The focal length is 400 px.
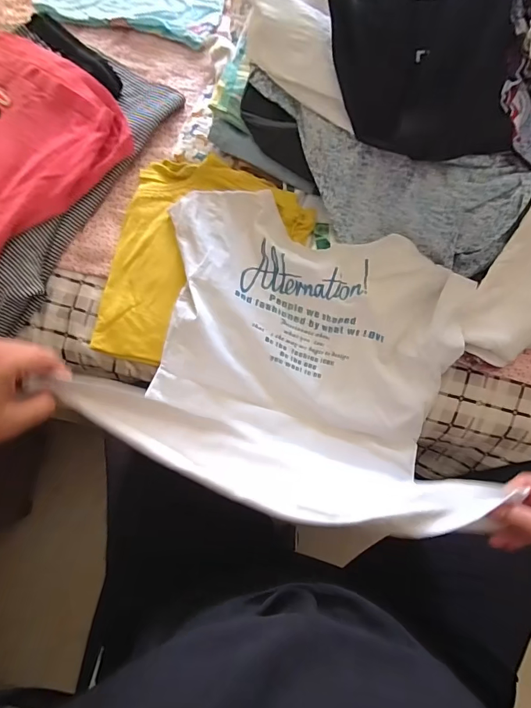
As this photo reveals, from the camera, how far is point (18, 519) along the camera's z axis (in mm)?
1009

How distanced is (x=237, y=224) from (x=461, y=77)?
0.986ft

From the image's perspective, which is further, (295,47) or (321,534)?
(321,534)

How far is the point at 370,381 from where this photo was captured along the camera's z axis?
546 millimetres

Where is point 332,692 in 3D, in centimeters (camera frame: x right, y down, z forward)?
(3.7, 18.5, 19.8)

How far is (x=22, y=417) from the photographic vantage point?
0.32 m

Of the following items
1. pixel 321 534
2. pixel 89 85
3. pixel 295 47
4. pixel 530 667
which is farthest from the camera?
pixel 530 667

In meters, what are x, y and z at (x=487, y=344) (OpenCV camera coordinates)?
(0.280, -0.009, 0.499)

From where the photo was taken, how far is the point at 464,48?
44.5cm

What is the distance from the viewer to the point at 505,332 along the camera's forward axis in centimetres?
49.1

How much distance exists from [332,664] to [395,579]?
351mm

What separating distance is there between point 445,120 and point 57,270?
527 millimetres

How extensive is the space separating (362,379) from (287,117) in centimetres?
35.0

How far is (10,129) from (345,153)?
463mm

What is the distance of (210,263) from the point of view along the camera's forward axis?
0.57 m

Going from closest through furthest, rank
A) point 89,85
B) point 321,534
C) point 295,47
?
point 295,47 → point 321,534 → point 89,85

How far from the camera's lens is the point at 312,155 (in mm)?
553

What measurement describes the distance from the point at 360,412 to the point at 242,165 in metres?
0.38

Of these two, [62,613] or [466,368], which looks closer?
[466,368]

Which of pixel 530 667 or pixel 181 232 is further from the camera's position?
pixel 530 667

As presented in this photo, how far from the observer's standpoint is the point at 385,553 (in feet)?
1.74

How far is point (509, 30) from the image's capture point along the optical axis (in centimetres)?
45.3

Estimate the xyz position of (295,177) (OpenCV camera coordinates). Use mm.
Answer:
(43, -237, 588)
